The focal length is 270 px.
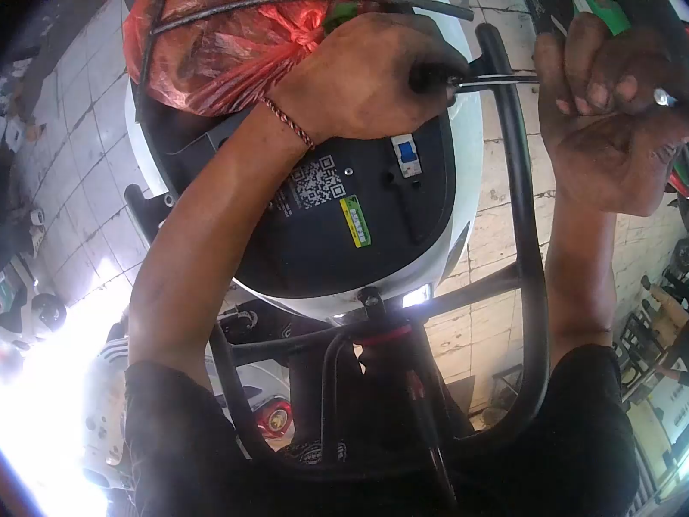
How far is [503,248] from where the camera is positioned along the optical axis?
116.0 cm

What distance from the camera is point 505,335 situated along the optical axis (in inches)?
60.00

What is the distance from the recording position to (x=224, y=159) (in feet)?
0.478

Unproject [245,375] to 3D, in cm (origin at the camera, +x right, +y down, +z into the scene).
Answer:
(-28.1, 32.4, 65.4)

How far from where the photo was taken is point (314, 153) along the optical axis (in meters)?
0.203

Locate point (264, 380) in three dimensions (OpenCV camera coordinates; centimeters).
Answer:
(-23.3, 34.7, 68.2)

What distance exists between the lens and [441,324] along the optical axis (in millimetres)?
1382

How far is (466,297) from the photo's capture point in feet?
0.901

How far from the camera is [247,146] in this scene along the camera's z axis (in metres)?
0.141

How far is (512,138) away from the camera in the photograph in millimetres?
170

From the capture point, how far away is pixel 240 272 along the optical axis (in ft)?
0.852
